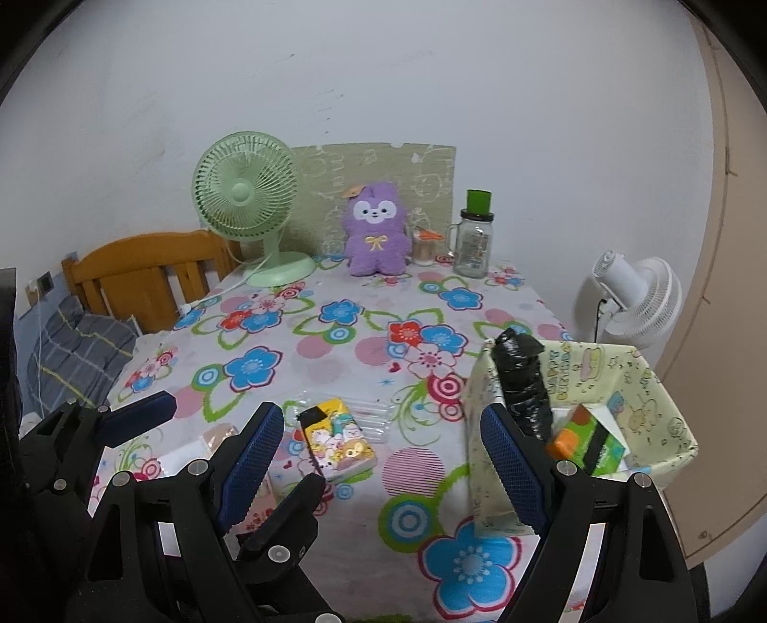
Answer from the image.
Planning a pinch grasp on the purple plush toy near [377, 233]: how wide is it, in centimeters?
Something like 12.7 cm.
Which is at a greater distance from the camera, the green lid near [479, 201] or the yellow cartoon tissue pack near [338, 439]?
The green lid is farther.
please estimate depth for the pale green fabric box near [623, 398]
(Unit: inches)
Approximately 9.3 in.
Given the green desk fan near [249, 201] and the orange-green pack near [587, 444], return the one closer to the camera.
I'd say the orange-green pack.
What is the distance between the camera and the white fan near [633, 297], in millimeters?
The white fan near [633, 297] sits about 558 mm away.
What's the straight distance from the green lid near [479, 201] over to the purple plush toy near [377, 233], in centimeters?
Best guess: 22.1 cm.
